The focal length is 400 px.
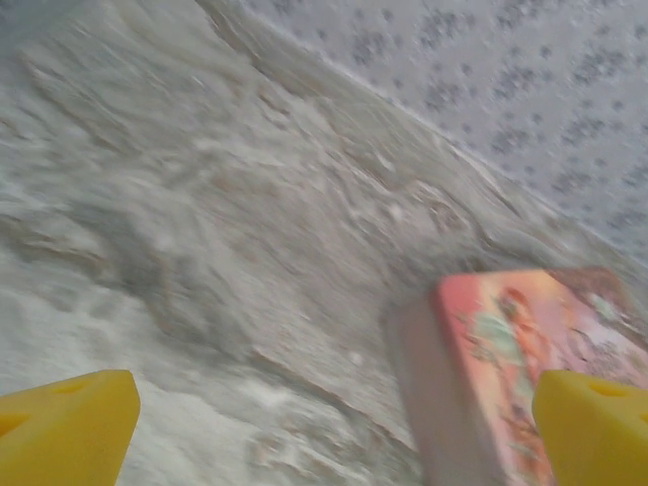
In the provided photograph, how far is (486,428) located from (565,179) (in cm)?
45.3

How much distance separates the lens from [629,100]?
0.471m

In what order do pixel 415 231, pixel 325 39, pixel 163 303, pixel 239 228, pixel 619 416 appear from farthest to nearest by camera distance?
pixel 325 39
pixel 415 231
pixel 239 228
pixel 163 303
pixel 619 416

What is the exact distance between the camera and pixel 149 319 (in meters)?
0.273

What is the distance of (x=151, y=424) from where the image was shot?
24.6 cm

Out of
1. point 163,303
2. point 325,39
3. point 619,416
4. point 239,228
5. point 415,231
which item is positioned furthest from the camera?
point 325,39

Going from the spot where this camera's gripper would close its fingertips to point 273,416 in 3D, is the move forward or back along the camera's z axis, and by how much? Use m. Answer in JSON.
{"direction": "forward", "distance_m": 0.186}

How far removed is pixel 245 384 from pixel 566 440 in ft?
0.769

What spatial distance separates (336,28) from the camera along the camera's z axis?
494 millimetres

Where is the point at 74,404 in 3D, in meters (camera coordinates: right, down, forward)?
(-0.048, 0.030, 0.073)

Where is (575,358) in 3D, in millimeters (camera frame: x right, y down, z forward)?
(197, 92, 315)

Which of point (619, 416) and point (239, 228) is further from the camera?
point (239, 228)

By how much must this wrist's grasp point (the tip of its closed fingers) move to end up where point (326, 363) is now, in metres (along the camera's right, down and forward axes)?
(-0.003, 0.060, 0.222)

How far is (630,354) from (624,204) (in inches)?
12.70

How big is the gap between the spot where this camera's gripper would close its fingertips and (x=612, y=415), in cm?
5.4

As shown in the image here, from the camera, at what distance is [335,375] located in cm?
31.4

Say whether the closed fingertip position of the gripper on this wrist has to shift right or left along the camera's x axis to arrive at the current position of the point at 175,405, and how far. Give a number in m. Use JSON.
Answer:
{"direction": "left", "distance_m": 0.101}

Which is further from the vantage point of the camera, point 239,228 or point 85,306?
point 239,228

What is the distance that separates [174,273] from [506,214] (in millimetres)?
422

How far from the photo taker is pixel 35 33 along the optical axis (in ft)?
1.113

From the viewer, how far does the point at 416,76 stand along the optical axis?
0.514 metres

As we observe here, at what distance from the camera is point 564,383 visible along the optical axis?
0.271ft

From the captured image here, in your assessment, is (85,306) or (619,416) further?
(85,306)

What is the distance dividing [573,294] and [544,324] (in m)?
0.063

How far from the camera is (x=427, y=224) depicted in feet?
1.461

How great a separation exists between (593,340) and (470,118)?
1.070ft

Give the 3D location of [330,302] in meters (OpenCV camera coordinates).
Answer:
(0.001, 0.050, 0.343)
